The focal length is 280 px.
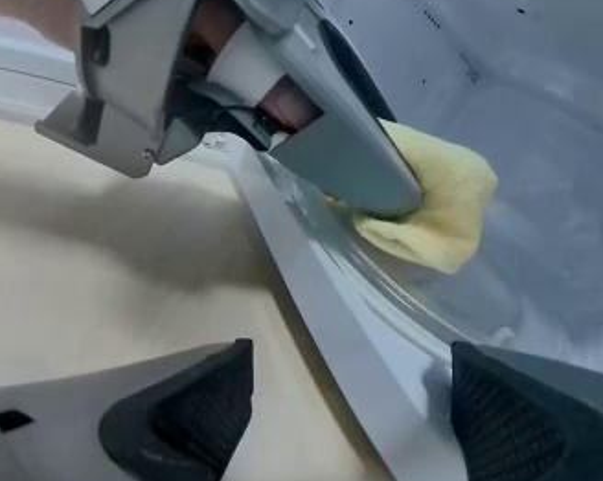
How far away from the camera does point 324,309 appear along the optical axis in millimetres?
118

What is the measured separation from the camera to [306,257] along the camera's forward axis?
0.421 feet

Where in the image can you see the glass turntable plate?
(495,296)

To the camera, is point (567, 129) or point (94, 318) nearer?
point (94, 318)

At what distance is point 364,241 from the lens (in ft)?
0.462

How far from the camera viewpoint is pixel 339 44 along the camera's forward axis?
0.401ft

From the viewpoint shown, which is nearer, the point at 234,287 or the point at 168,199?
the point at 234,287

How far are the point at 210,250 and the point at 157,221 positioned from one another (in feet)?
0.128

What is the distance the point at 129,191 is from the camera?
0.568ft

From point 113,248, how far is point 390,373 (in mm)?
145

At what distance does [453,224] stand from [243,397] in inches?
4.73

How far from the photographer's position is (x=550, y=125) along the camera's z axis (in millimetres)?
208

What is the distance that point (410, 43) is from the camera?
0.216 metres

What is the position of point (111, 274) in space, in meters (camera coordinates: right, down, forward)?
(-0.094, 0.018, 0.127)

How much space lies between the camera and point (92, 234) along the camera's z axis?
0.138 meters

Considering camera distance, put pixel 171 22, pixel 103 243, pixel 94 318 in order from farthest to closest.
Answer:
pixel 103 243 → pixel 94 318 → pixel 171 22

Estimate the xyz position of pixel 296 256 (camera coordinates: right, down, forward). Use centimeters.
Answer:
(-0.2, 0.8, 13.5)

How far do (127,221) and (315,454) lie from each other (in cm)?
15.5
